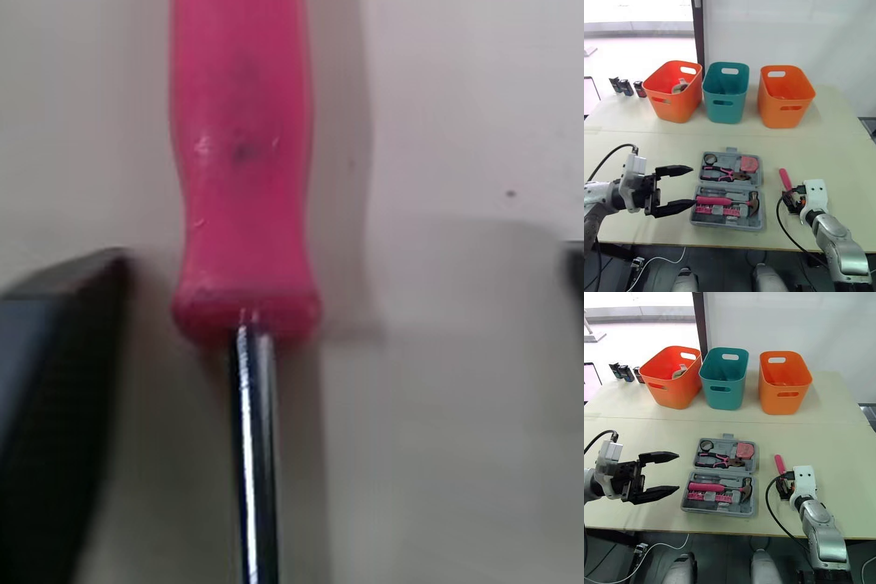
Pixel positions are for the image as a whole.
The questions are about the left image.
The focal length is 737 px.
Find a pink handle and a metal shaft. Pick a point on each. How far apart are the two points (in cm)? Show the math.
Pink handle: pixel (241, 81), depth: about 9.7 cm
Metal shaft: pixel (256, 512), depth: about 7.9 cm
Gap across the image: about 5.0 cm
Depth gap = 9.7 - 7.9 = 1.8 cm
Distance = sqrt(gap across the image^2 + depth gap^2) = sqrt(5.0^2 + 1.8^2) = 5.3 cm
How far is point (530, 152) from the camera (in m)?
0.106
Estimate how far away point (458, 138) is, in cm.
10.7
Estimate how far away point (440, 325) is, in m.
0.095
